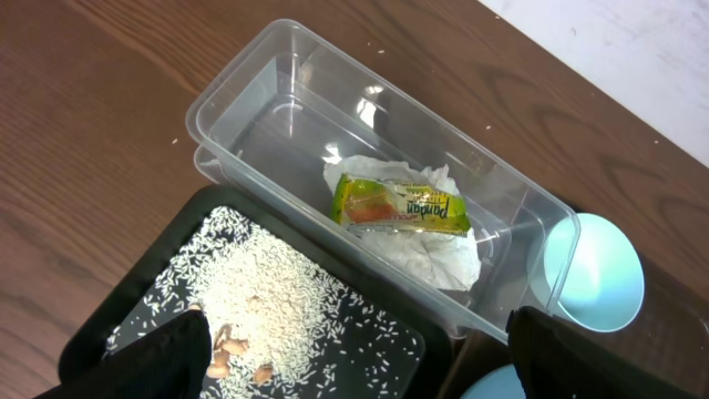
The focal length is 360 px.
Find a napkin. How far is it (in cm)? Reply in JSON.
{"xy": [431, 249], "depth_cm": 35.5}
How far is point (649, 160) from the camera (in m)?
0.495
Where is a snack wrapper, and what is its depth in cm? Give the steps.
Location: (400, 207)
Edges: (333, 198), (466, 216)
Size in pixels = √((466 − 333)² + (216 − 198)²) = 134 px
Physical size ≈ 13.1 cm
Distance from the camera = focal length × physical size / size in pixels = 360 × 13.1 / 134 = 35.2 cm
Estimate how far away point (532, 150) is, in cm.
45.5
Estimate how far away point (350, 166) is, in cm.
35.3
